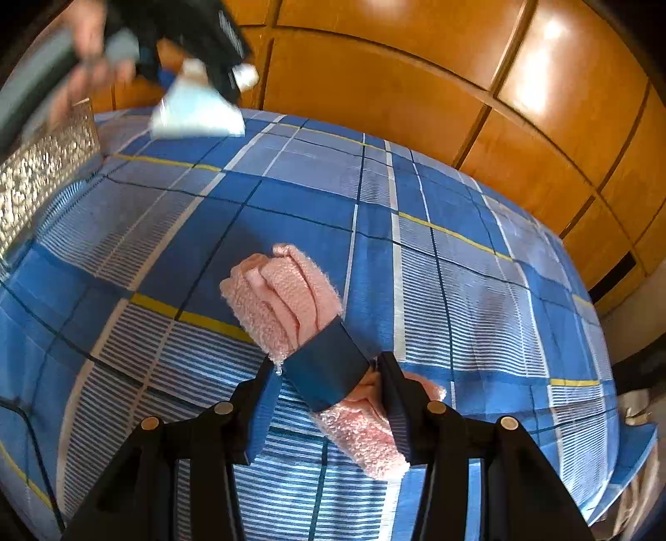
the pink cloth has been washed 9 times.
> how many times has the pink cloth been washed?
it has been washed 9 times.
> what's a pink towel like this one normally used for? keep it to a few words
drying or wiping things
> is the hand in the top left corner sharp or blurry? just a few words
a bit blurry
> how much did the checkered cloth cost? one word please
unknown
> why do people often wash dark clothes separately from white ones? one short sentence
so the dye from the dark clothes doesn't stain the white ones.
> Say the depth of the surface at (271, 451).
About 10.1 cm
